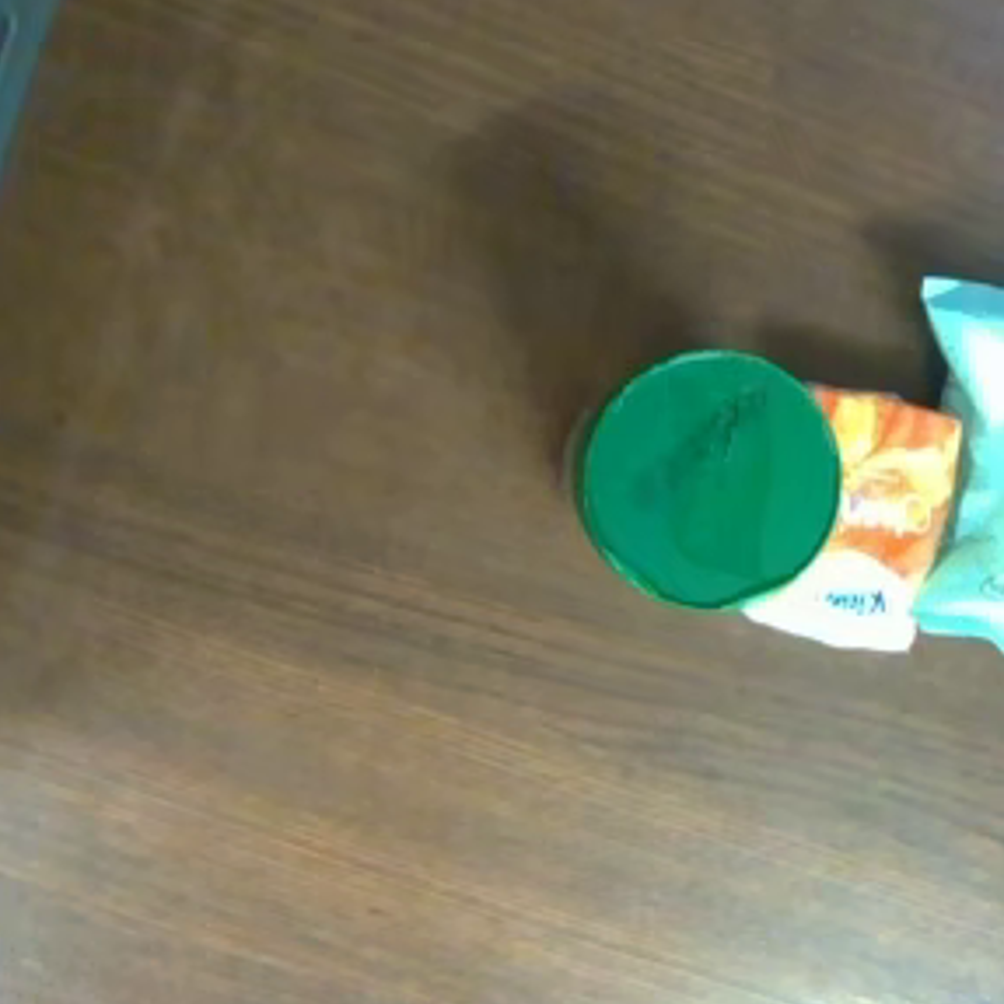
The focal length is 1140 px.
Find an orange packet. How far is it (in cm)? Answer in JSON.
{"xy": [841, 606], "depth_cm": 33.9}
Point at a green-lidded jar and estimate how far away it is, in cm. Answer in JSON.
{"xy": [701, 460], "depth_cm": 28.5}
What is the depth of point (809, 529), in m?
0.284
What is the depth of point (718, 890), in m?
0.370
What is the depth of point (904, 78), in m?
0.369
